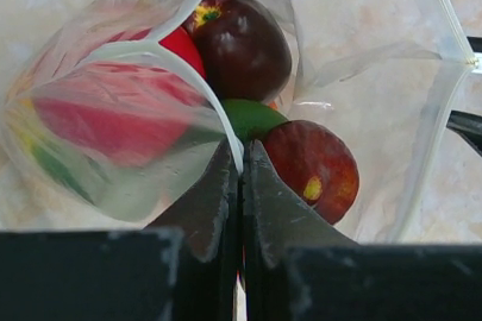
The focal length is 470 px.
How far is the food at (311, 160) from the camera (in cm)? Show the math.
Real size: about 4.3 cm
Opposite edges: (277, 126), (353, 201)
Size in pixels = sqrt((353 - 277)^2 + (201 - 126)^2) = 107 px
Distance from the camera = focal length * real size / size in pixels = 470 * 4.3 / 107 = 18.9 cm
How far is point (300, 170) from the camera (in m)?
0.18
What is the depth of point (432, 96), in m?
0.22
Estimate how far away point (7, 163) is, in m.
0.32
